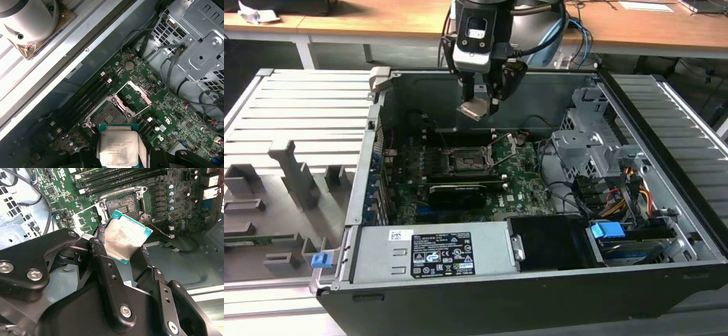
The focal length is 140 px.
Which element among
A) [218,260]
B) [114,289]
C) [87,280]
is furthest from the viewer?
[218,260]

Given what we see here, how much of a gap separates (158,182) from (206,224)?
0.131 m

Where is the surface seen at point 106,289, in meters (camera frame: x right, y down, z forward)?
(-0.002, 0.019, 0.070)

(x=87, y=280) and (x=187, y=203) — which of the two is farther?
(x=187, y=203)

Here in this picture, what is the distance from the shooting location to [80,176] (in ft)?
0.749

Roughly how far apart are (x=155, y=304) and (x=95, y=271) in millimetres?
42

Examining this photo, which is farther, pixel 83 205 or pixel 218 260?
pixel 83 205

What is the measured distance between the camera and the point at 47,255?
3.04 inches

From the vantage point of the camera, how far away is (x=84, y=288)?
0.073 m

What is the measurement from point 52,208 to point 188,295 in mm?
276

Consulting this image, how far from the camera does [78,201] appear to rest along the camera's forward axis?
26.9 cm

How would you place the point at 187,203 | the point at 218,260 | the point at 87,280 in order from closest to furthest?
the point at 87,280 → the point at 218,260 → the point at 187,203

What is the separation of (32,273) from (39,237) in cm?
3.0

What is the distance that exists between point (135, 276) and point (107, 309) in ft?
0.237

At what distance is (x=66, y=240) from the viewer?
9.4 centimetres

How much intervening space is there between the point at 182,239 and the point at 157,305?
0.846ft

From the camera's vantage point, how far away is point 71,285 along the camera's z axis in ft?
0.920

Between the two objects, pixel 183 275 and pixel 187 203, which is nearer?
pixel 183 275

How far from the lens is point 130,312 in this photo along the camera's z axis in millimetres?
64

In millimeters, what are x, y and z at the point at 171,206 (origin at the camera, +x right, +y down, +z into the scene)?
(116, -86, 266)

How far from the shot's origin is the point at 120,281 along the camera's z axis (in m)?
0.079

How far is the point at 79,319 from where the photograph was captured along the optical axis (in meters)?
0.056

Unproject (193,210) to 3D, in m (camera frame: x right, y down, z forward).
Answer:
(0.164, -0.081, 0.275)
